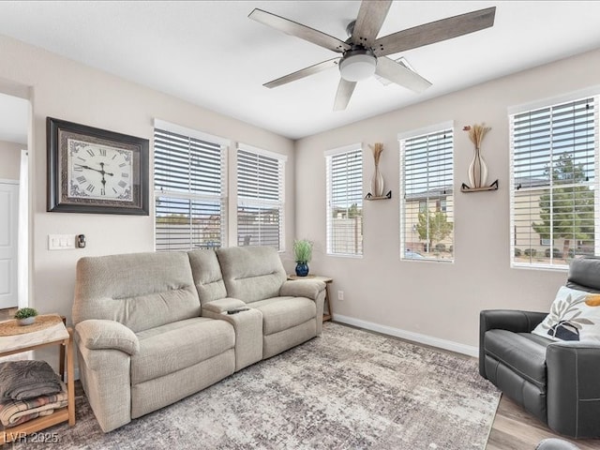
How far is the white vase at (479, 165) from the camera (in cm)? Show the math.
Edges: (477, 148), (477, 187)
Actual size ~ 38.9 cm
Size in the image = 187 - 148 = 39 px
Focal length ~ 300 px
Distance = focal length * actual size / size in the image = 300 * 38.9 / 39 = 299.2 cm
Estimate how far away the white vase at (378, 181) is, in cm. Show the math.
Edges: (377, 163), (377, 198)
Actual size ~ 42.0 cm
Size in the image = 198 - 163 = 35 px
Distance = focal length * actual size / size in the image = 300 * 42.0 / 35 = 360.0 cm
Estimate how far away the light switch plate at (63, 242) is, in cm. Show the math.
Edges: (47, 242), (75, 242)
Actual size ~ 22.9 cm
Size in the image = 75 - 47 = 28 px
Distance = focal length * actual size / size in the image = 300 * 22.9 / 28 = 245.4 cm
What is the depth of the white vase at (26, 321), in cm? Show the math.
Edges: (17, 322), (36, 318)
Actual size ~ 13.3 cm
Size in the image = sqrt((36 - 17)**2 + (322 - 318)**2) = 19 px
Distance = focal length * actual size / size in the image = 300 * 13.3 / 19 = 210.0 cm
